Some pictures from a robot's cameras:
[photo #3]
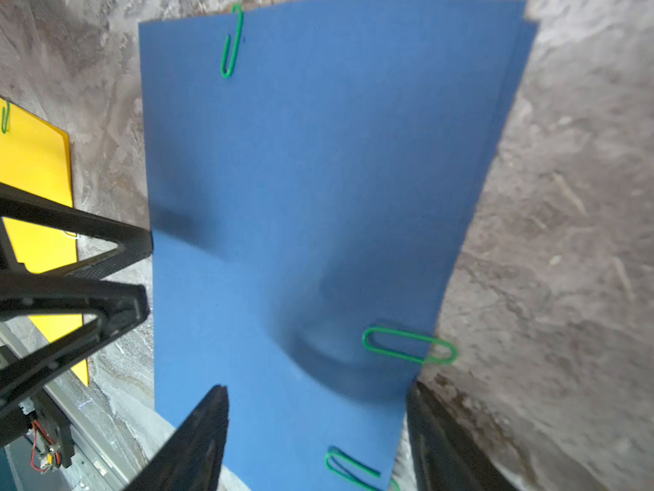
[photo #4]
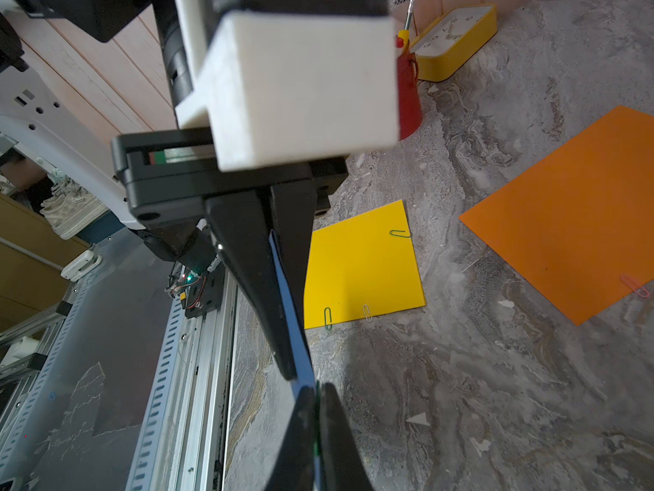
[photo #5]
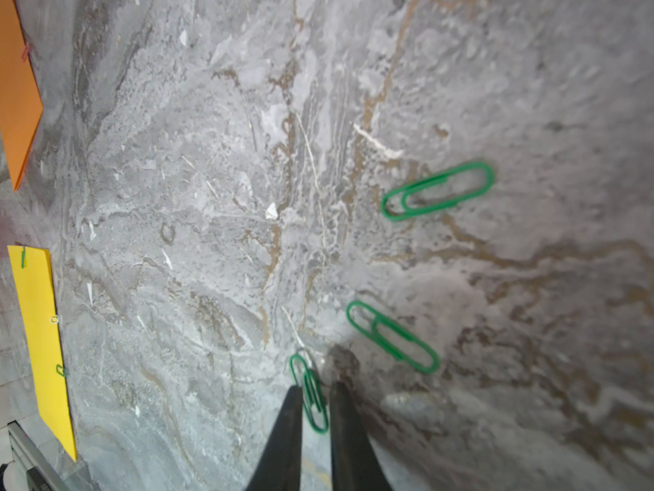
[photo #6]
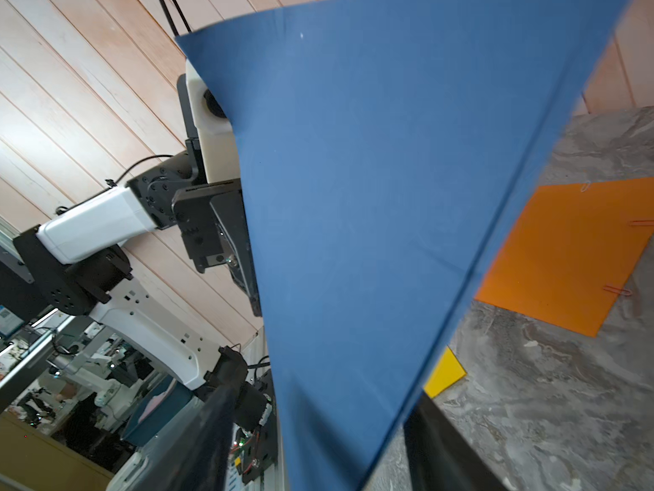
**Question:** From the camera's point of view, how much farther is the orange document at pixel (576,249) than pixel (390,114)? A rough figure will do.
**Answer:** 30 centimeters

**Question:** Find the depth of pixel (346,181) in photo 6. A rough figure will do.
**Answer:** 6 centimeters

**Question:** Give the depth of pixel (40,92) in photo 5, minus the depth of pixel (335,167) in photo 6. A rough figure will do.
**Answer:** 17 centimeters

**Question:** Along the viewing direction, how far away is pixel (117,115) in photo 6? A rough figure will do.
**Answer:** 62 centimeters

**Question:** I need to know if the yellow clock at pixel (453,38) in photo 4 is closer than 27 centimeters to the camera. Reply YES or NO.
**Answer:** NO

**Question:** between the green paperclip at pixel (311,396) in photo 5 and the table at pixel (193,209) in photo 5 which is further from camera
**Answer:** The table

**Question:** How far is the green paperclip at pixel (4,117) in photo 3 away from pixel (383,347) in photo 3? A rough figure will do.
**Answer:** 33 centimeters

